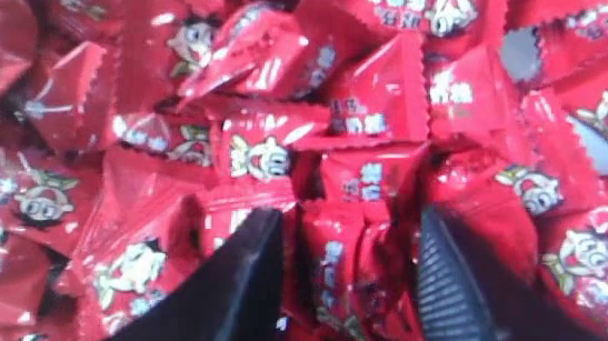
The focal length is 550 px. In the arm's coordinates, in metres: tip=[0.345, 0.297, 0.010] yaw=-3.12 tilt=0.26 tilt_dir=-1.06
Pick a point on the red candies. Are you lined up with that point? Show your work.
Red candies: at (347, 266)
Where the gripper would land: (351, 243)
Gap right in the image ≈ 0.000 m
Gap up in the image ≈ -0.001 m
Image right, in the arm's axes = (cos(yaw), sin(yaw)) = (cos(-3.12), sin(-3.12)) = (-1.000, -0.022)
Image up, in the arm's axes = (-sin(yaw), cos(yaw)) = (0.022, -1.000)
Move = gap right * image right + gap up * image up = 0.000 * (-1.000, -0.022) + (-0.001) * (0.022, -1.000) = (0.000, 0.001) m
Goal = tip + move = (0.345, 0.297) + (0.000, 0.001) = (0.345, 0.298) m
Length of the move = sqrt(0.000^2 + 0.001^2) = 0.001 m
Lined up (within 0.02 m)? 0.001 < 0.02, so yes
